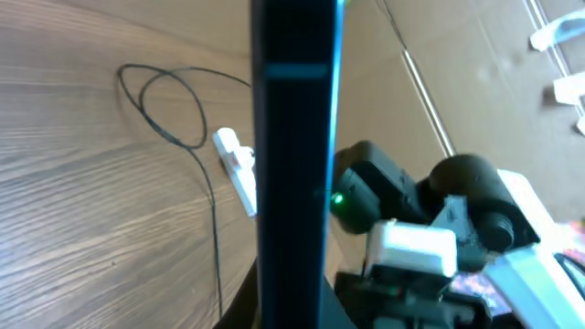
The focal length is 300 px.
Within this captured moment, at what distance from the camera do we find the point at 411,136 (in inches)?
34.92

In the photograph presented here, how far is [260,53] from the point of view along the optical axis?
4.4 cm

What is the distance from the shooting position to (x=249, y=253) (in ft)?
2.038

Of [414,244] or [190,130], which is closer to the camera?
[414,244]

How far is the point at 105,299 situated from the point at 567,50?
3.536ft

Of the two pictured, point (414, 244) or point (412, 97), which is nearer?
point (414, 244)

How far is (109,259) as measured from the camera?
0.386 m

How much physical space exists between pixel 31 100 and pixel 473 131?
955mm

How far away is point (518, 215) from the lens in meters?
0.217

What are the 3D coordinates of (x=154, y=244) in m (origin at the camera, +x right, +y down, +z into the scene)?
(-0.210, 0.120, 0.449)

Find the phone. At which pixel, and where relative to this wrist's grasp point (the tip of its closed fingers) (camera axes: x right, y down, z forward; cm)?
(292,137), offset (0.1, -3.8, -4.7)

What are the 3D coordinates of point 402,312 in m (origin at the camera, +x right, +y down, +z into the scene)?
(0.069, 0.093, 0.187)

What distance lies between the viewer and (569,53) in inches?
28.58

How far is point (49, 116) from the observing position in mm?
392

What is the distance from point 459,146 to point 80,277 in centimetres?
90.2

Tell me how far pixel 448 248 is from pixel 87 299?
15.54 inches

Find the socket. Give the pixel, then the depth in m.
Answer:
(236, 166), 0.643 m

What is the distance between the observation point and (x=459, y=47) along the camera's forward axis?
80.9 cm

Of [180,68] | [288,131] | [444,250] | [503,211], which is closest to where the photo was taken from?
[288,131]
